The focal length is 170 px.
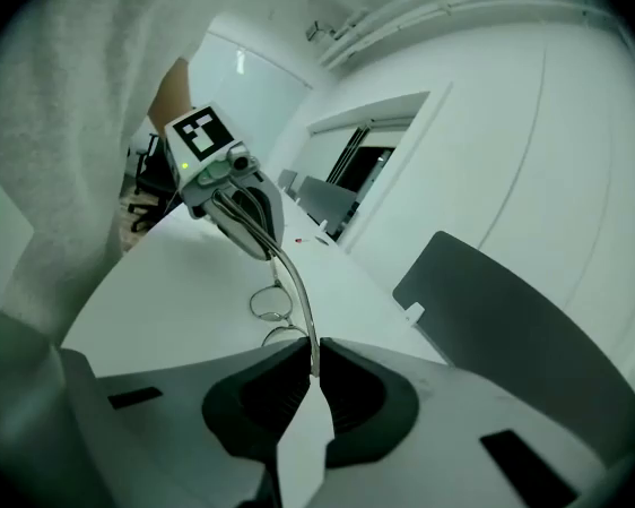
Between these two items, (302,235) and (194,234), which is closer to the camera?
(194,234)

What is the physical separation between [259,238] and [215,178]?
3.40 inches

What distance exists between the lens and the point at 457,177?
0.515 m

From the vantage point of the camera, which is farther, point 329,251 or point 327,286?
point 329,251

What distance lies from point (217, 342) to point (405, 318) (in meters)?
0.450

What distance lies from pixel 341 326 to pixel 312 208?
0.983 metres

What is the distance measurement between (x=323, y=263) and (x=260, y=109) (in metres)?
2.773

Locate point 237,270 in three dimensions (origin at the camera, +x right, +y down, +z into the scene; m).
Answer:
(-0.126, 0.027, 0.254)

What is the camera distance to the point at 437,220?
552 millimetres

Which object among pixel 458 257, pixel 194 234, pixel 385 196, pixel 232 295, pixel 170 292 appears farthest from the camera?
pixel 385 196

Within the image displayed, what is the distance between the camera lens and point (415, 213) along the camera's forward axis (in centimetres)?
63.7

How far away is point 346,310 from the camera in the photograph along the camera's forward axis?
1.073 feet

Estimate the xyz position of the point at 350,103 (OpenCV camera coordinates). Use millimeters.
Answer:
(374, -1638, 1493)

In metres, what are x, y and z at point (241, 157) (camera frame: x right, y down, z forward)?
(-0.087, -0.110, 0.170)

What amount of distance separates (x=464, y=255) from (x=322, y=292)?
36.4 cm

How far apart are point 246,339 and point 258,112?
116.97 inches

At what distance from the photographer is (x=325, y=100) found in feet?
7.268

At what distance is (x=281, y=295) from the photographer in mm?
262

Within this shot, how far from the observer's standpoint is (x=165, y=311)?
13.1 centimetres

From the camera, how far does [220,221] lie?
0.585 feet

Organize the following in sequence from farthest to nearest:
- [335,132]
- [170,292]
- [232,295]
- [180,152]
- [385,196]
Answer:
[335,132] → [385,196] → [232,295] → [170,292] → [180,152]

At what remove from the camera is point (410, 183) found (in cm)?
68.4

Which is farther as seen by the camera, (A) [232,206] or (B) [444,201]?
(B) [444,201]
